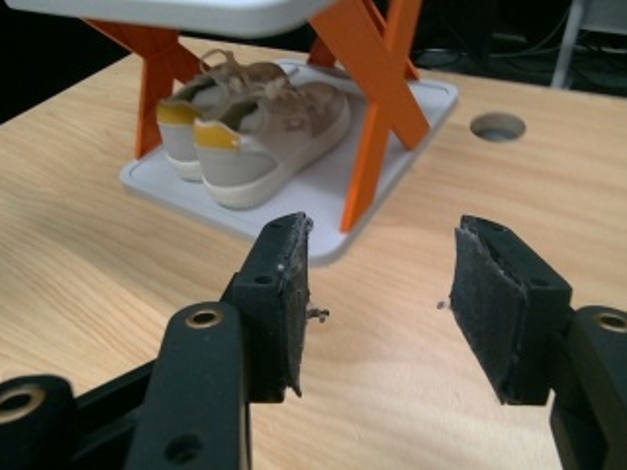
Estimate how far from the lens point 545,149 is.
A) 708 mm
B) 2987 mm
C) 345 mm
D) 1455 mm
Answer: C
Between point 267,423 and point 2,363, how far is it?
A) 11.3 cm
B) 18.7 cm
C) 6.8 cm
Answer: B
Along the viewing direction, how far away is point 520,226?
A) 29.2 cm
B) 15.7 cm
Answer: A
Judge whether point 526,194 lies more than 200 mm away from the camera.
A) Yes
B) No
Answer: A
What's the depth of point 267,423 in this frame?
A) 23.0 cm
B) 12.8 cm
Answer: A
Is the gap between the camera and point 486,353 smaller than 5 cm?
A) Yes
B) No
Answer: B
